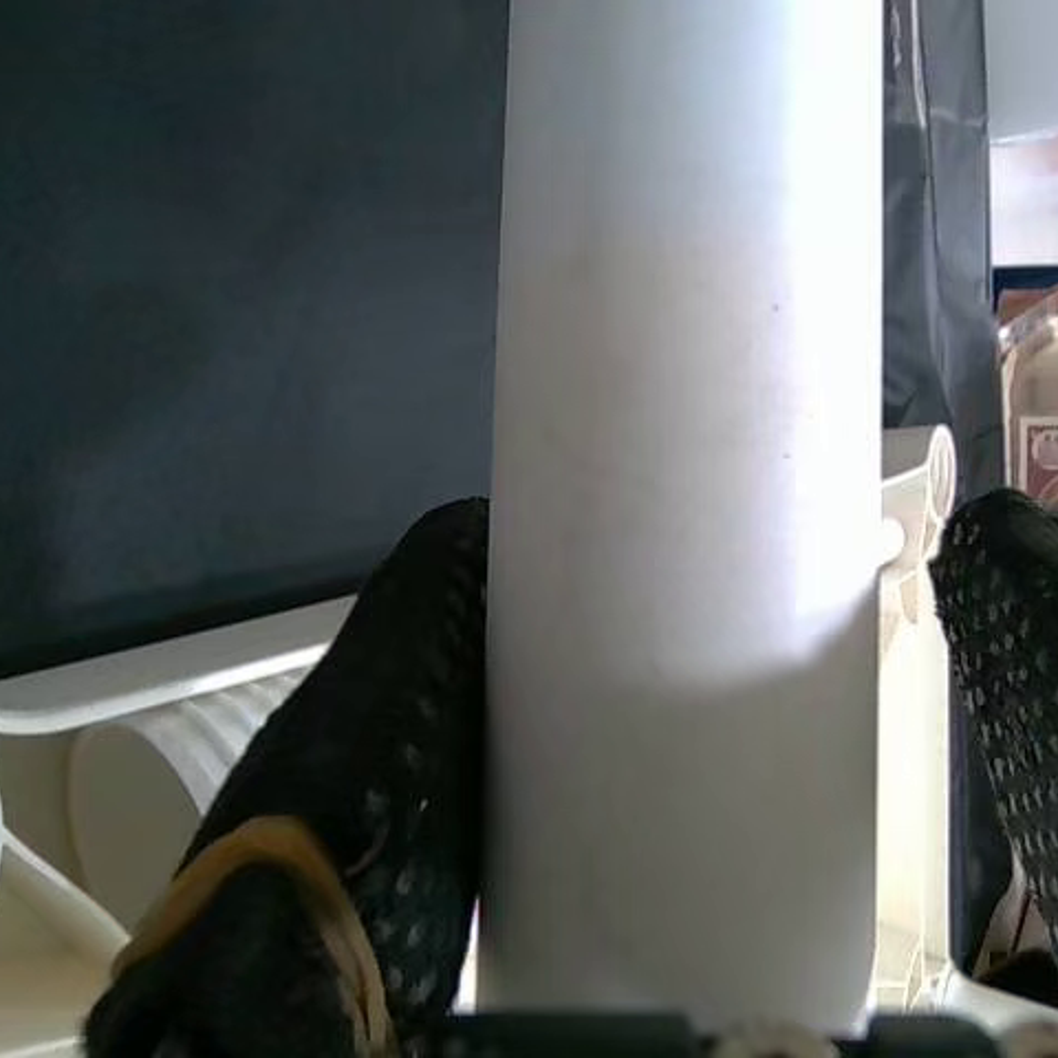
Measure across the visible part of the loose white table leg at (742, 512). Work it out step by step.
Physical size ≈ 3.4 cm
Opposite edges: (493, 505), (879, 516)
Size in the image = √((879 − 493)² + (516 − 505)²) = 386 px
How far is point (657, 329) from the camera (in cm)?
7.1
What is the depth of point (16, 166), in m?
0.15
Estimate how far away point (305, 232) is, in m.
0.20
